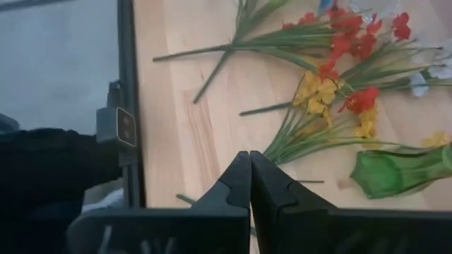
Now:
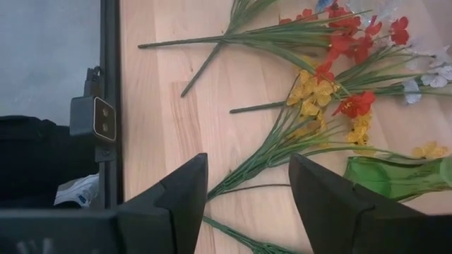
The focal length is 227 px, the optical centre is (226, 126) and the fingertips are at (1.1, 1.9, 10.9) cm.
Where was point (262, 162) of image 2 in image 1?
[272, 160]
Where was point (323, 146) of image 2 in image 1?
[330, 142]
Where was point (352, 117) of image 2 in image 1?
[358, 113]
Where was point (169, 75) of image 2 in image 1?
[182, 83]
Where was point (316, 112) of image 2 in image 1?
[322, 110]
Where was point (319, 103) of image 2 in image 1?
[324, 101]
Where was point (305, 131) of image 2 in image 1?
[313, 128]
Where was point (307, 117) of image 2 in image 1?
[314, 115]
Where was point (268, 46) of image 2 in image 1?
[272, 50]
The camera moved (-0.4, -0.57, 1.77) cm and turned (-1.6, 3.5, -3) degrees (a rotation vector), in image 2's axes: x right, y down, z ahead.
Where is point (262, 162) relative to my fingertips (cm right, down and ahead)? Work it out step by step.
Same point in image 1: (272, 160)
Lens distortion: small
Without the rotation = (272, 160) rotated by (1.6, -3.5, 3) degrees = (256, 155)
Shift in y = 155 - 162 = -7 px, too small to triangulate
Depth ≈ 25.8 cm
Right of the camera = (x - centre x) · depth / focal length = (262 - 226) · 25.8 / 227 = 4.1 cm
Down from the camera = (y - centre y) · depth / focal length = (162 - 126) · 25.8 / 227 = 4.1 cm
From the fingertips = (right, down, depth) - fingertips = (4.1, 4.1, 25.8) - (1.1, 1.9, 10.9) = (3.0, 2.2, 14.9) cm
Between the fingers? no
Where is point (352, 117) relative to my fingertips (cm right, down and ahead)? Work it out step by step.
Same point in image 1: (358, 113)
Lens distortion: small
Without the rotation = (358, 113) rotated by (1.6, -3.5, 3) degrees = (341, 114)
Shift in x = 341 - 352 = -11 px
Pixels from centre = 341 - 226 = 115 px
Depth = (focal length · move right - pixels from centre · move ahead) / shift = (227 · (-0.4) - 115 · 1.77) / (-11) = (-90.8 - 203.55) / (-11) = -294.35 / (-11) = 26.8 cm
Right of the camera = (x - centre x) · depth / focal length = (352 - 226) · 26.8 / 227 = 14.9 cm
Down from the camera = (y - centre y) · depth / focal length = (117 - 126) · 26.8 / 227 = -1.1 cm
From the fingertips = (right, down, depth) - fingertips = (14.9, -1.1, 26.8) - (1.1, 1.9, 10.9) = (13.8, -3.0, 15.9) cm
Between the fingers? no
